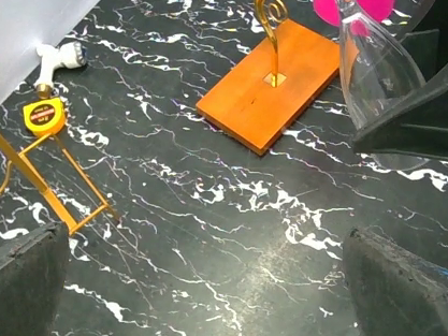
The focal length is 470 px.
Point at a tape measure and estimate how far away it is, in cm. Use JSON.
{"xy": [43, 114], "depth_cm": 68.6}
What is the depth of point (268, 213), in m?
0.591
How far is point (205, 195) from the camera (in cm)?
61.2
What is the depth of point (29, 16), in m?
0.720
